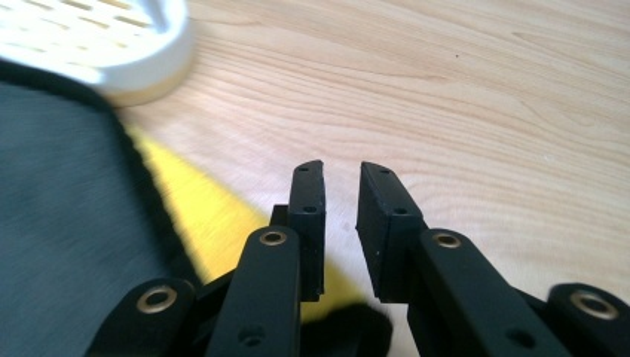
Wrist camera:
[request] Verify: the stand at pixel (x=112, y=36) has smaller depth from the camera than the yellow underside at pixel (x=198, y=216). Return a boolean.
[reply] false
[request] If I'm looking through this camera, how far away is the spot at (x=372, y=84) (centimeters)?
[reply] about 17.6 centimeters
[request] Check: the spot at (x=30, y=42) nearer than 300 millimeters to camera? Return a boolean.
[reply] true
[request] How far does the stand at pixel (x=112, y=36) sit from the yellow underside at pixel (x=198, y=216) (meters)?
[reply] about 0.112 meters
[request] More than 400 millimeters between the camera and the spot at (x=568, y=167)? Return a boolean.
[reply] false
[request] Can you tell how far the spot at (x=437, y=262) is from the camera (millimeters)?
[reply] about 63 millimeters
